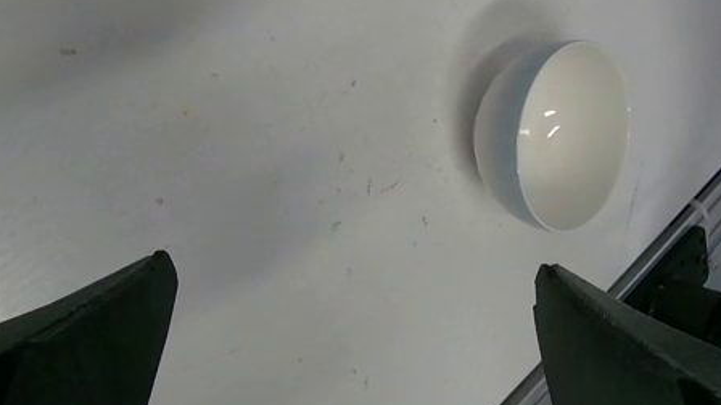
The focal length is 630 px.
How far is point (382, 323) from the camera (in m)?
0.395
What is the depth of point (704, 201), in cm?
64.9
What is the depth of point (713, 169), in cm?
65.7
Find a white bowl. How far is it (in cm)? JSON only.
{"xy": [552, 116], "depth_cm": 43.0}
